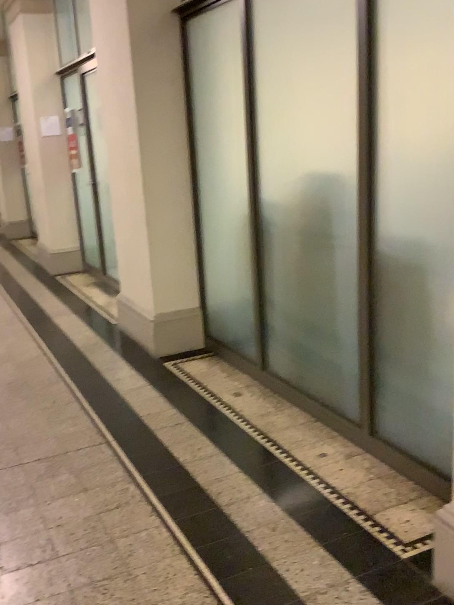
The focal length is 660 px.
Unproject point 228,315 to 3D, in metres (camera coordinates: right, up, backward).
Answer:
(0.01, -0.08, -4.23)

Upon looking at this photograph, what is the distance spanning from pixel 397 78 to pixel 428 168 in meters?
0.38

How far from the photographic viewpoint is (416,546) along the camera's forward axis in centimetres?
232

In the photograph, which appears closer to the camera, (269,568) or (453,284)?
(453,284)

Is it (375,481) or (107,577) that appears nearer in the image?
(107,577)

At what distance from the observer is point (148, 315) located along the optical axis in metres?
4.51

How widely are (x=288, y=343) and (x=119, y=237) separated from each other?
161 centimetres

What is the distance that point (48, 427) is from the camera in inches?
136

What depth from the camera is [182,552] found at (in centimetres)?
236

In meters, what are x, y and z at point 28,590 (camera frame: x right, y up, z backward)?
(-0.66, -0.95, -2.19)

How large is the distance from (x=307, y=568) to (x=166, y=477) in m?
0.85

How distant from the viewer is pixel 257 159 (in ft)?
11.6

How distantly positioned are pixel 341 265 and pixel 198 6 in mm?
1923

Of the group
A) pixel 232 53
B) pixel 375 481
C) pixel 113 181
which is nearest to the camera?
pixel 375 481

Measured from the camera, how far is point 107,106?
4305 mm

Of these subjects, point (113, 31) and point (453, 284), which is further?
point (113, 31)

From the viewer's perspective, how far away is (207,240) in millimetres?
4309

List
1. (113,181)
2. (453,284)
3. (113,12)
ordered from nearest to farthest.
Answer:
1. (453,284)
2. (113,12)
3. (113,181)

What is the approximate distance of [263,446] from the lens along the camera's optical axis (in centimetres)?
313

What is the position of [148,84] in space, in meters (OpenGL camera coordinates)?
(-0.50, 1.37, -4.13)

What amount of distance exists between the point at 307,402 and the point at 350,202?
119 centimetres

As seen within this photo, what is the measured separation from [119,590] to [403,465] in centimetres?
127

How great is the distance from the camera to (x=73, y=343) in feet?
15.8
